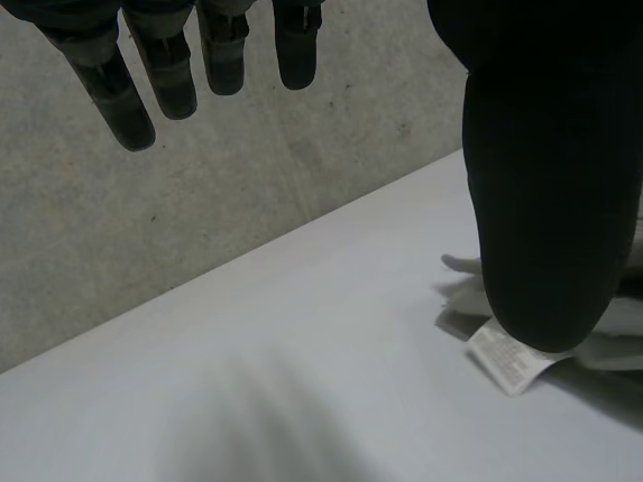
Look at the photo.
How much distance separates the camera from the spot at pixel (x=281, y=235)?
[A] 3.9 inches [B] 26.3 inches [C] 14.0 inches [D] 7.4 inches
[B] 26.3 inches
Between the spot at pixel (x=439, y=104) and the spot at pixel (x=180, y=238), what's closest to the camera?
[A] the spot at pixel (x=180, y=238) [B] the spot at pixel (x=439, y=104)
[A] the spot at pixel (x=180, y=238)
Depth estimate for the spot at pixel (x=12, y=198), please.
[A] 20.4 inches [B] 12.4 inches [C] 55.6 inches [D] 33.7 inches
[A] 20.4 inches
Looking at this photo, what's the depth of the spot at pixel (x=201, y=156)?
[A] 14.3 inches [B] 23.8 inches
[B] 23.8 inches
